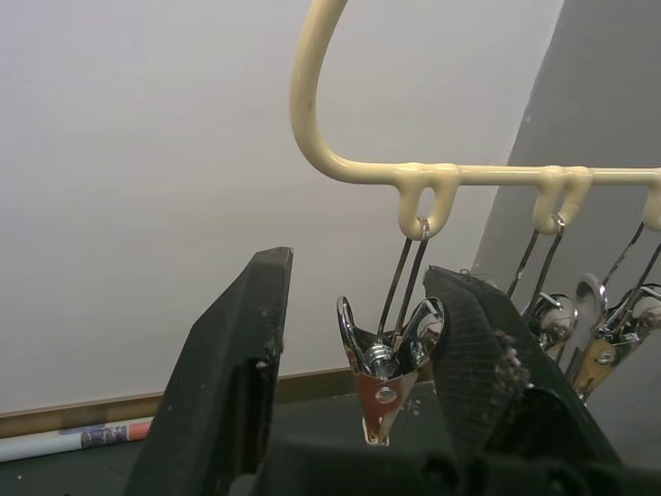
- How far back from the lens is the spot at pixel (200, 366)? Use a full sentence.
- From the lens, the spot at pixel (200, 366) is about 6.2 cm away.
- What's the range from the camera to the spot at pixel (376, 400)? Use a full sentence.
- The camera sees the spot at pixel (376, 400) at a depth of 10.1 cm.
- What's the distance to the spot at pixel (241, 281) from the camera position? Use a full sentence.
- As far as I can tell, the spot at pixel (241, 281) is 8.0 cm from the camera.
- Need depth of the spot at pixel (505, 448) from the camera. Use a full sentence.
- The spot at pixel (505, 448) appears at a camera distance of 6.5 cm.
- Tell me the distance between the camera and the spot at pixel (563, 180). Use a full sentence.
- The scene depth at the spot at pixel (563, 180) is 15.8 cm.
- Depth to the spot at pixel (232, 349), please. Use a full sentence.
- The camera sees the spot at pixel (232, 349) at a depth of 6.3 cm.
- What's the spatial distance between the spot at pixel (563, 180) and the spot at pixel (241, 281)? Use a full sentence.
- The Euclidean distance from the spot at pixel (563, 180) to the spot at pixel (241, 281) measures 13.9 cm.
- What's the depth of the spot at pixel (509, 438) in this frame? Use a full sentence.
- The picture puts the spot at pixel (509, 438) at a depth of 6.4 cm.
